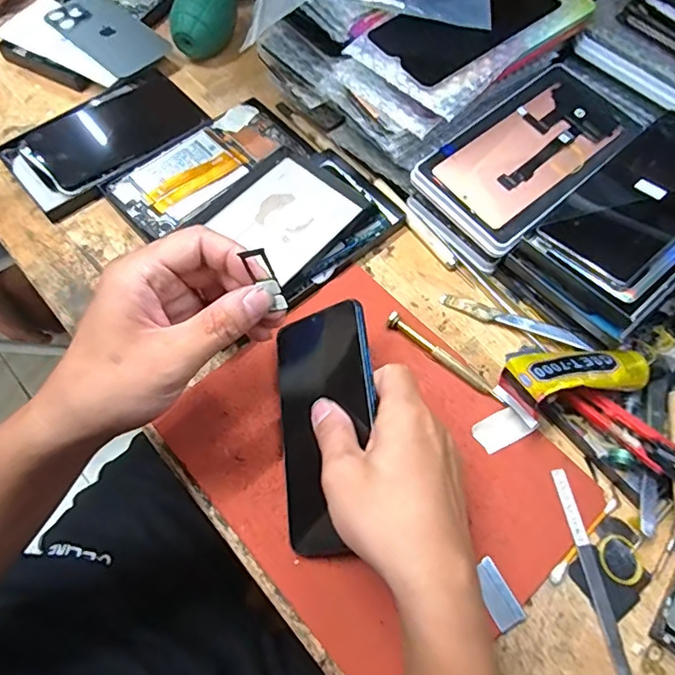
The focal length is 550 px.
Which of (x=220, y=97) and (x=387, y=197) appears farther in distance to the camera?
(x=220, y=97)

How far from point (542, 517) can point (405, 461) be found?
0.14m

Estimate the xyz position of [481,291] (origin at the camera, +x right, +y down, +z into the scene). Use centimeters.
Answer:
(11.9, -3.8, 45.0)

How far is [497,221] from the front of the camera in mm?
412

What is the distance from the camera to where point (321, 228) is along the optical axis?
0.45m

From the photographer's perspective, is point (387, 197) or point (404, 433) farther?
point (387, 197)

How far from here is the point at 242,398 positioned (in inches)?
15.60

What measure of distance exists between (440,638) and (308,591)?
0.367 feet

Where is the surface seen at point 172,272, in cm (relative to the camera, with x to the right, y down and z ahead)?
(-8.7, -3.5, 28.5)

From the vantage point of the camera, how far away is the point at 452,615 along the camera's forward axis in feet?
0.85

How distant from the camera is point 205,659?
1.519ft

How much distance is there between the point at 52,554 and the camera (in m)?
0.50

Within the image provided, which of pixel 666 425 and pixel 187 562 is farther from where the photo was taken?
pixel 187 562

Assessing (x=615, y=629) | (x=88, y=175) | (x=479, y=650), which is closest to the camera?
(x=479, y=650)

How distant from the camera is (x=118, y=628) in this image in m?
0.46

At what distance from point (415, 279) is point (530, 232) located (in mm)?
96

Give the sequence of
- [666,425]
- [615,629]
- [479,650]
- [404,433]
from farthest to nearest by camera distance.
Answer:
1. [666,425]
2. [615,629]
3. [404,433]
4. [479,650]

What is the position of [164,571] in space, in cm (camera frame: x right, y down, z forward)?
(-15.7, 21.3, 50.1)

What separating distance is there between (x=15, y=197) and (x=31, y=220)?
0.107ft

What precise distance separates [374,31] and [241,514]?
0.36 metres

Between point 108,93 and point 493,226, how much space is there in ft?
1.25

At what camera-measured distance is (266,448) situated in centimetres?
38.2

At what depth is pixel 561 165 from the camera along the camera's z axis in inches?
17.16
